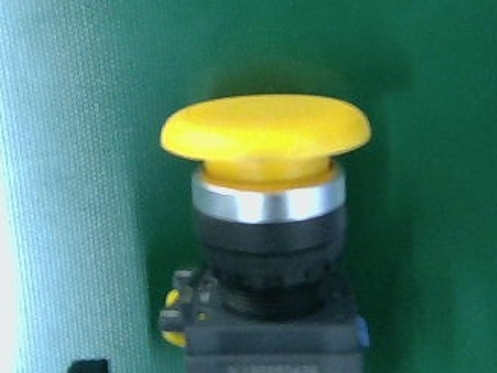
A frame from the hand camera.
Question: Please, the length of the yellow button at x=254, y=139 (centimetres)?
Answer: I'd say 4.1 centimetres.

